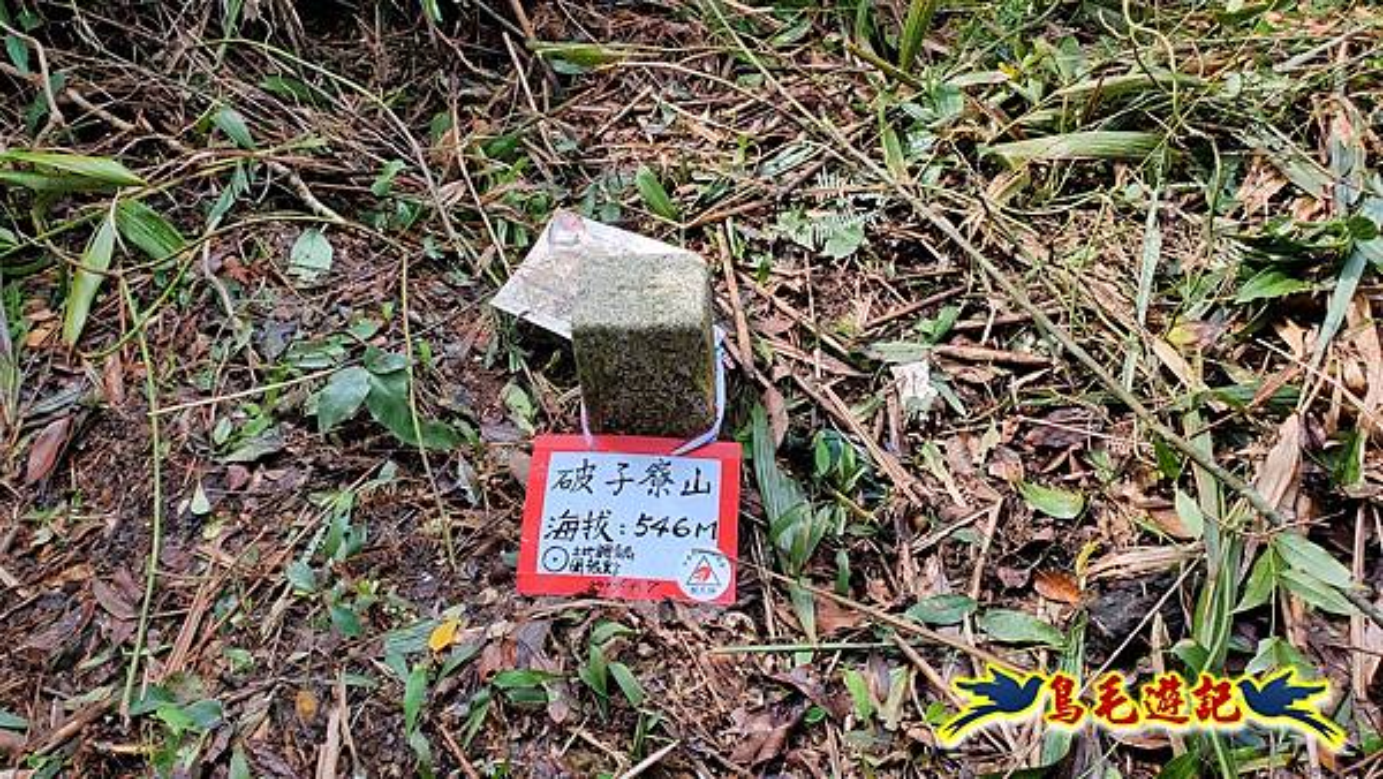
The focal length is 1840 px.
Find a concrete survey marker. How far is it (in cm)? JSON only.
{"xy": [623, 323], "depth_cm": 166.5}
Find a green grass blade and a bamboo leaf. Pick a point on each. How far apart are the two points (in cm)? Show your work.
Green grass blade: pixel (1079, 146), depth ≈ 199.0 cm
Bamboo leaf: pixel (1349, 282), depth ≈ 181.5 cm
Offset in the image plane ≈ 27.8 cm
Depth offset = 199.0 - 181.5 = 17.5 cm
Distance = sqrt(offset in the image plane^2 + depth offset^2) = sqrt(27.8^2 + 17.5^2) = 32.8 cm
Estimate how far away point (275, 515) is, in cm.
179.7
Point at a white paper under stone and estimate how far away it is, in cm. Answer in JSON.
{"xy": [621, 510], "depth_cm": 175.7}
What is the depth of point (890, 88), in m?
2.105
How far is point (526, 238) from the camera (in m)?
1.982
